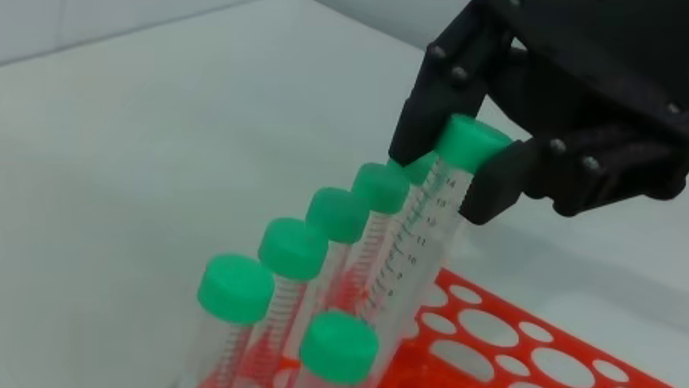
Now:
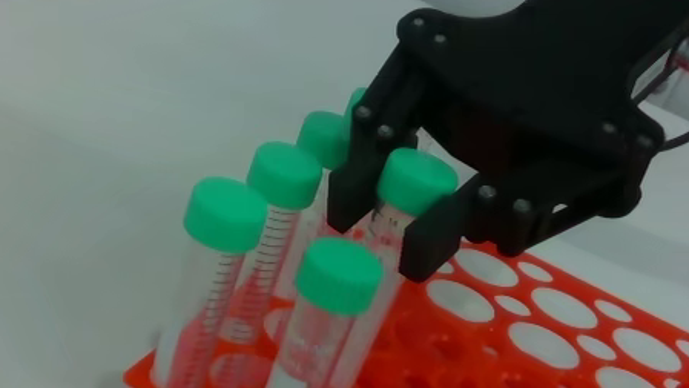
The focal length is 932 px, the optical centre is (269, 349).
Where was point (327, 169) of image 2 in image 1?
[334, 242]
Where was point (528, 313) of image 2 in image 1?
[527, 373]
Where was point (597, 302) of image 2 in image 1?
[595, 362]
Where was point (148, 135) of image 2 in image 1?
[169, 191]
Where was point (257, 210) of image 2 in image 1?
[265, 285]
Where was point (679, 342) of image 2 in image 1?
out of view
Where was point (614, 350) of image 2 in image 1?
out of view
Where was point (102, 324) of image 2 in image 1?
[121, 376]
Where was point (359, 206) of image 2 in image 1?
moved
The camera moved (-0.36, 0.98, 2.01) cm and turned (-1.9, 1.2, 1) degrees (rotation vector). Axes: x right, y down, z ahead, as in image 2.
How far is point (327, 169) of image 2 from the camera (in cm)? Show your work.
Same point in image 1: (334, 242)
Lens distortion: small
With the camera's turn undone = (334, 242) rotated by (1.9, -1.2, -1) degrees = (312, 210)
Disparity in y = 210 - 169 = 41 px
Pixels from centre = 210 - 349 = -139 px
Depth = (focal length * move down - pixels from centre * move ahead) / disparity = (932 * 0.98 - (-139) * 2.01) / 41 = (913.36 - (-279.39)) / 41 = 1192.75 / 41 = 29.1 cm
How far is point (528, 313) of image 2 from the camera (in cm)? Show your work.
Same point in image 1: (527, 373)
Lens distortion: small
With the camera's turn undone = (527, 373) rotated by (1.9, -1.2, -1) degrees = (506, 338)
Disparity in y = 338 - 313 = 25 px
Pixels from centre = 338 - 349 = -11 px
Depth = (focal length * move down - pixels from centre * move ahead) / disparity = (932 * 0.98 - (-11) * 2.01) / 25 = (913.36 - (-22.11)) / 25 = 935.47 / 25 = 37.4 cm
